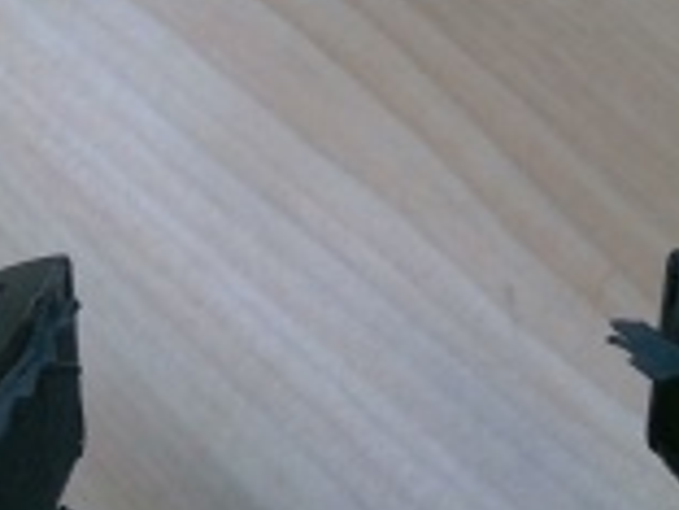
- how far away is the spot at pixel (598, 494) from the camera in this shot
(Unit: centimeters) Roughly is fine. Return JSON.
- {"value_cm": 15}
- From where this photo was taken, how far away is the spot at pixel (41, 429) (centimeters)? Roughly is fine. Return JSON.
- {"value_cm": 8}
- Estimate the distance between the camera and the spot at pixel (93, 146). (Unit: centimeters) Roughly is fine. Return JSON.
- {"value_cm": 16}
